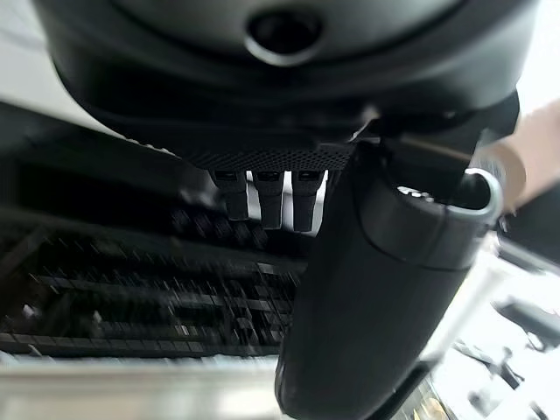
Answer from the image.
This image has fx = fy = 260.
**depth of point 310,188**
15.0 cm or so.

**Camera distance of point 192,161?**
Maybe 9.3 cm.

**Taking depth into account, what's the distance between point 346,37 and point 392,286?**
Close to 5.3 cm.

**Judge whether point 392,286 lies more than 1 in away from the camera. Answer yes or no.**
Yes.

